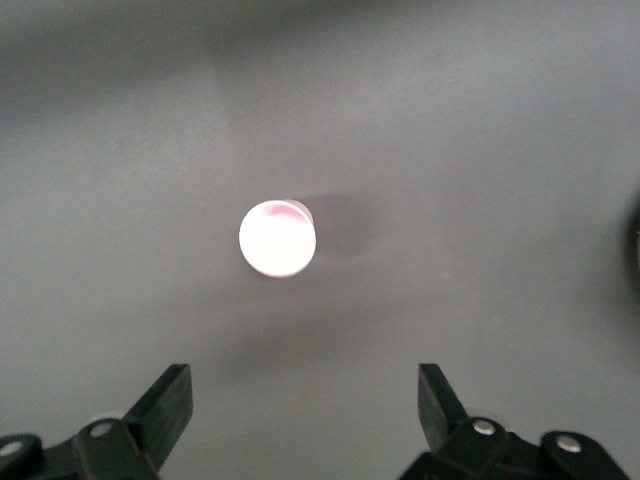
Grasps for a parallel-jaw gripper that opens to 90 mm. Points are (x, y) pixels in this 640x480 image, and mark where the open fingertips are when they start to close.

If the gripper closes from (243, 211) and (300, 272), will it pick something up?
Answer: Yes

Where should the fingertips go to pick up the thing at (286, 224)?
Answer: [[250, 206], [312, 260]]

